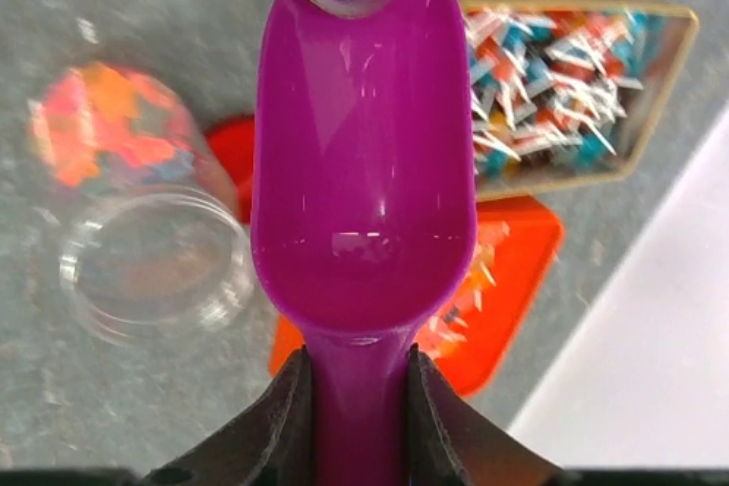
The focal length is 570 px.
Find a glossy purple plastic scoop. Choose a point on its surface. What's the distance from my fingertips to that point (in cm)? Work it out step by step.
Where the fingertips would meet: at (363, 365), depth: about 14.9 cm
Glossy purple plastic scoop: at (365, 167), depth: about 11.9 cm
Ahead = object depth - fingertip depth = 11.9 - 14.9 = -3.0 cm
Right of the fingertips: about 0.1 cm
Down from the fingertips: about -4.5 cm
Straight-line distance = sqrt(ahead^2 + right^2 + down^2) = sqrt((-3.0)^2 + 0.1^2 + (-4.5)^2) = 5.4 cm
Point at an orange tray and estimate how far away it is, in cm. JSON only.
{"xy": [524, 253], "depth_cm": 45.1}
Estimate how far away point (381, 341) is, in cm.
11.8
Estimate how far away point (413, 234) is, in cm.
11.9
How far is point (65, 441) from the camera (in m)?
0.395
